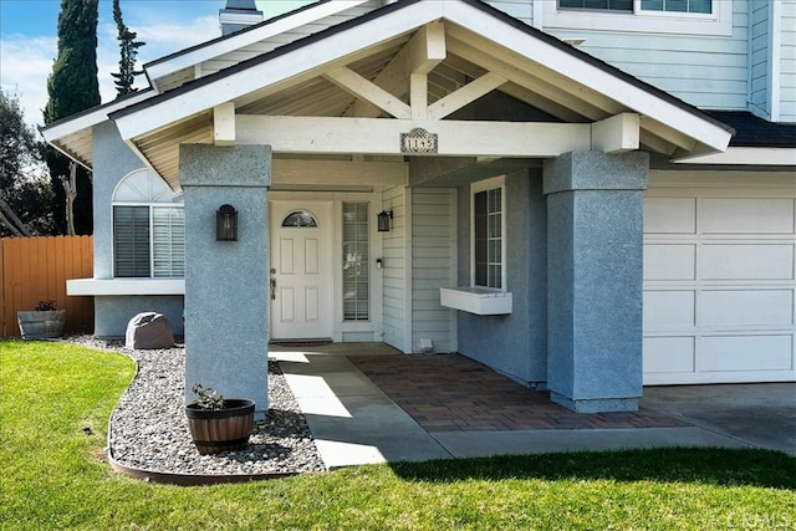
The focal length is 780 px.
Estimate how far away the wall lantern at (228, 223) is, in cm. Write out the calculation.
Opposite edges: (226, 204), (226, 241)
Real size ≈ 32.2 cm
Size in pixels = 241 − 204 = 37 px
Distance = focal length × real size / size in pixels = 780 × 32.2 / 37 = 678.8 cm
